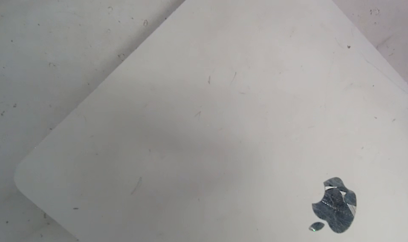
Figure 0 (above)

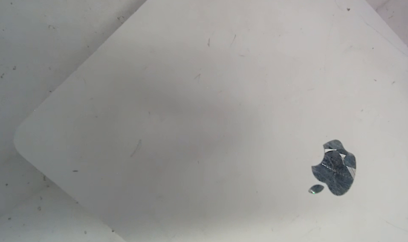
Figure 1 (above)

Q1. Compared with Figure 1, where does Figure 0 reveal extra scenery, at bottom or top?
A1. top

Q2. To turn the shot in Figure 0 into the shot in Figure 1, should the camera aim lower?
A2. yes

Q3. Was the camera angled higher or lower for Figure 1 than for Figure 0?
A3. lower

